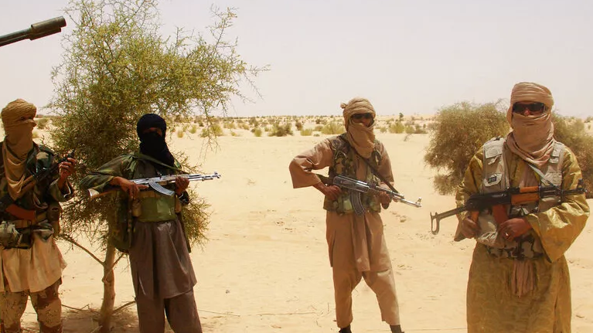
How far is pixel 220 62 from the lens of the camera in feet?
20.6

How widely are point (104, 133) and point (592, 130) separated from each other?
4258 centimetres

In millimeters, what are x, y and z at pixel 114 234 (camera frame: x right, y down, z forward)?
(-1667, 623, 5156)

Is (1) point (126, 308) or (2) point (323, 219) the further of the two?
(2) point (323, 219)

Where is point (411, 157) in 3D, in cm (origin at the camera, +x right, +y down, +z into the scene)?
(493, -40, 2437)

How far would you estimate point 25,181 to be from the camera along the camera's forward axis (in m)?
4.86

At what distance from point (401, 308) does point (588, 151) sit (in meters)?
11.4

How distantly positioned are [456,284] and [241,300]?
3.27 meters

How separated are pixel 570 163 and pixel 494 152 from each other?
53 centimetres

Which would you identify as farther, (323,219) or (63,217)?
(323,219)

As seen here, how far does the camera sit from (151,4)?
6179 mm

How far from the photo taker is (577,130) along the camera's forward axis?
56.9ft

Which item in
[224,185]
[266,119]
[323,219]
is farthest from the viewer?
[266,119]

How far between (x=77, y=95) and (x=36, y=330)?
2640 millimetres

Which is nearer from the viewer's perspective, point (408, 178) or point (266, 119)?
point (408, 178)

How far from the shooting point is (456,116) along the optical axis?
15.9m

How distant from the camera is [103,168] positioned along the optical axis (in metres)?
4.98

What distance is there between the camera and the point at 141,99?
5.99m

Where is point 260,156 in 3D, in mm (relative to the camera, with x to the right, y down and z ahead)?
(-1436, -408, 22684)

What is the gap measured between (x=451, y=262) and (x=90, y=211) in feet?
20.9

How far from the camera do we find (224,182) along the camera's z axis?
18.1m

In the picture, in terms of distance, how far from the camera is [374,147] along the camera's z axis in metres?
5.68

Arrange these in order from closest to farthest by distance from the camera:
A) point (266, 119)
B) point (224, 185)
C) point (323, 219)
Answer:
point (323, 219)
point (224, 185)
point (266, 119)
